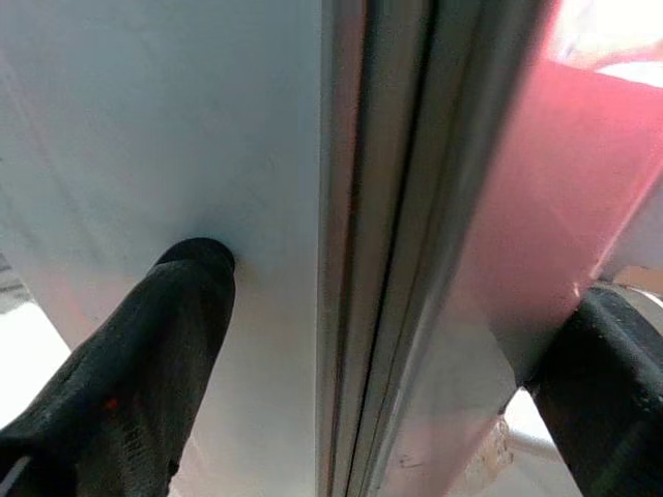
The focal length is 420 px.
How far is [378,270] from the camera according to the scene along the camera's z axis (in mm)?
72

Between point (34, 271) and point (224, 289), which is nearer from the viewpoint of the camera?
point (224, 289)

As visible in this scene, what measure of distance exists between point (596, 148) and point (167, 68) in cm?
6.7

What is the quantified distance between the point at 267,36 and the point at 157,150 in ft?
0.110

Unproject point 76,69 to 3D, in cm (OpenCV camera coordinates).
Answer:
(-4.5, -3.1, 7.3)

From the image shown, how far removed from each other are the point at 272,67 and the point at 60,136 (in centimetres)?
5.0

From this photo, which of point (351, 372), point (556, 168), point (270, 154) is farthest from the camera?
point (351, 372)

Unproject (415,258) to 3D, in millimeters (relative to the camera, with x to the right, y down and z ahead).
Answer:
(13, 2, 64)

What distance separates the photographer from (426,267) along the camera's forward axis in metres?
0.063

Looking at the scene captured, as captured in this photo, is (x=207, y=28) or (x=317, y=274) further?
(x=317, y=274)

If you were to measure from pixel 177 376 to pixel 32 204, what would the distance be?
0.215ft

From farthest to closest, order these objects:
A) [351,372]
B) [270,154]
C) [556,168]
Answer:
[351,372] → [270,154] → [556,168]

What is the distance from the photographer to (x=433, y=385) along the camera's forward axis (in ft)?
0.259

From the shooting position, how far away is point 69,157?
0.086m

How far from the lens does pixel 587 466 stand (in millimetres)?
67

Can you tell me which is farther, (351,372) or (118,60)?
(351,372)

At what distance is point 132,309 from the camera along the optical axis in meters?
0.065

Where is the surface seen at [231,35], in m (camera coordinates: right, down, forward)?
(-0.015, -0.032, 0.064)

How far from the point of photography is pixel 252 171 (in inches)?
3.06

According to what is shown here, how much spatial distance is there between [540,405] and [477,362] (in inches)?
0.66

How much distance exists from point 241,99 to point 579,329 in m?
0.068

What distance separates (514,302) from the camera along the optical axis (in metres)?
0.065

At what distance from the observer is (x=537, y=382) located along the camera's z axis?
0.262 feet
